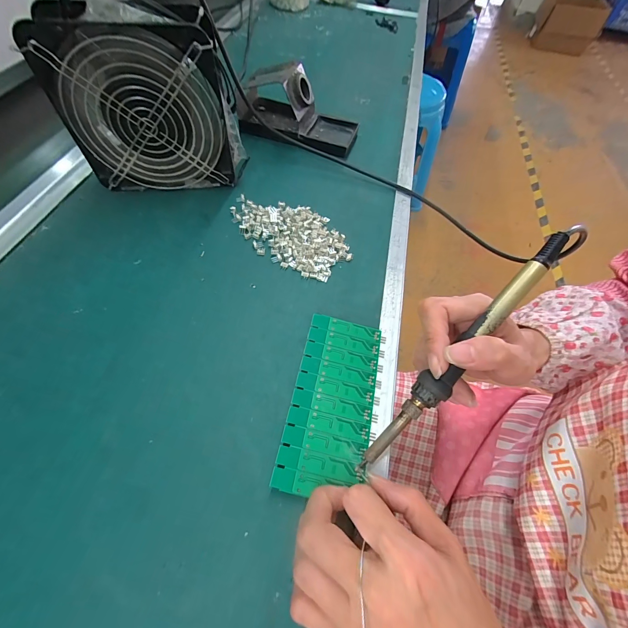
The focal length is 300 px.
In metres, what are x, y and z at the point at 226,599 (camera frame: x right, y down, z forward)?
(-0.052, 0.169, 0.181)

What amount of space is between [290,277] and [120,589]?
0.829 ft

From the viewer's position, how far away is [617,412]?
199 mm

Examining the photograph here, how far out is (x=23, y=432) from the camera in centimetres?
21.6

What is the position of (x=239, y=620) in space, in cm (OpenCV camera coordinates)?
(-4.3, 17.8, 17.7)

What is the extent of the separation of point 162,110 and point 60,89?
0.267ft

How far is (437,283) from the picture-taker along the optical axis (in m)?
1.37

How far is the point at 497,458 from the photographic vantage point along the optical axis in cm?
33.0

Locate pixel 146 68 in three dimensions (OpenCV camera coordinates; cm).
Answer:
(-14.4, -21.1, 26.2)

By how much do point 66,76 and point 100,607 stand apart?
38.8cm

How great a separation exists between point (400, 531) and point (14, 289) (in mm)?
366

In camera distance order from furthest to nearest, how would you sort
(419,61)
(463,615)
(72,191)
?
(419,61)
(72,191)
(463,615)

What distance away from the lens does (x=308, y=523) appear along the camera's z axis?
162mm

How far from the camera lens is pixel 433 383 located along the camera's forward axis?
0.20 metres

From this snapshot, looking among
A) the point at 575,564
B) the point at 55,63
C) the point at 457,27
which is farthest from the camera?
the point at 457,27

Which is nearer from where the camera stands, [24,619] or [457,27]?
[24,619]

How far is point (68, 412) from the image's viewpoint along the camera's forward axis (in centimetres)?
22.5

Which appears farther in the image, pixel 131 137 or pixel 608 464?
pixel 131 137

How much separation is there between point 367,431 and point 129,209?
340 mm

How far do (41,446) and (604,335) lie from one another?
42.9 centimetres

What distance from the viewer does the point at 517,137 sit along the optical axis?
2.12m

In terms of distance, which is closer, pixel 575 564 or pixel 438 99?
pixel 575 564

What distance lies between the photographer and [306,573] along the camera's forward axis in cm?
15.7
